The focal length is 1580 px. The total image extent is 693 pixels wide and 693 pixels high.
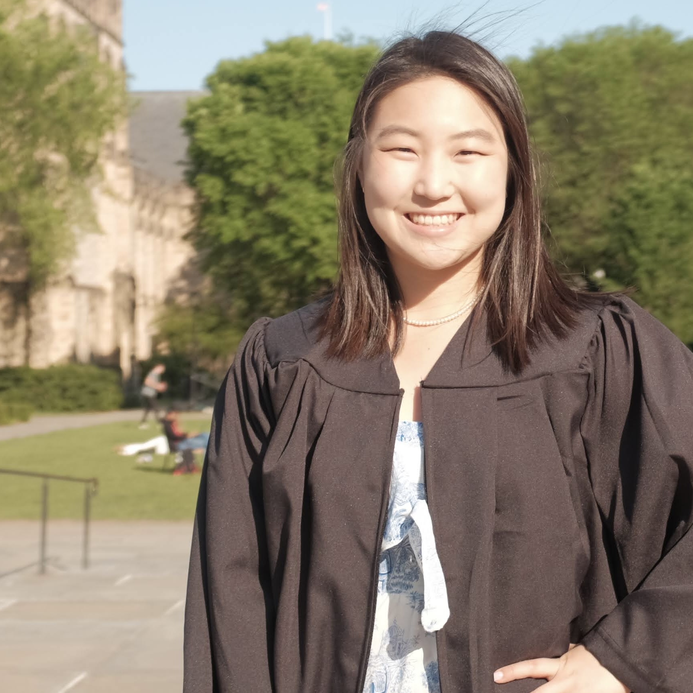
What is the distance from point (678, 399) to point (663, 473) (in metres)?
0.10

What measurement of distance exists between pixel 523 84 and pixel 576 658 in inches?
2073

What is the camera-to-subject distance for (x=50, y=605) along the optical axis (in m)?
9.29

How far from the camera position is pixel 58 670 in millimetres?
7207

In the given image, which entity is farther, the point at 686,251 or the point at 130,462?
the point at 686,251

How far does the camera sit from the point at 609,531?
6.90 ft

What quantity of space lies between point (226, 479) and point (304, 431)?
13 centimetres

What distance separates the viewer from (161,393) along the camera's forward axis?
5451cm

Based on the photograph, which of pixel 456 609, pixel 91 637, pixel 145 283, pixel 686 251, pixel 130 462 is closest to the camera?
pixel 456 609

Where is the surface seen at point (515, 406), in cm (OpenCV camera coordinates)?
(22, 8, 207)

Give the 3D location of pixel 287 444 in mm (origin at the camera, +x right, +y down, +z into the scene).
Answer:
(-77, 129, 2114)

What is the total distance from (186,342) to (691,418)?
61.0 metres

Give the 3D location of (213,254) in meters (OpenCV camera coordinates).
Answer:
(-4.11, -2.85, 49.20)

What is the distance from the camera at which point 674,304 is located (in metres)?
45.7

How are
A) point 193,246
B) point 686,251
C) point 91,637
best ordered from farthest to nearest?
point 193,246 → point 686,251 → point 91,637

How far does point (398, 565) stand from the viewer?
2104mm

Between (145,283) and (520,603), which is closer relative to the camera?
(520,603)

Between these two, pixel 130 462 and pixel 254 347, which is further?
pixel 130 462

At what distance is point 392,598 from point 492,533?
0.17 metres

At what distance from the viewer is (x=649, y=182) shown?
151 ft

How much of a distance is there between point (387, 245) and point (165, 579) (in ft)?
28.9

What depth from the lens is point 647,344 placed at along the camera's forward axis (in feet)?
6.82

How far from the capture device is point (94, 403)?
4893 centimetres
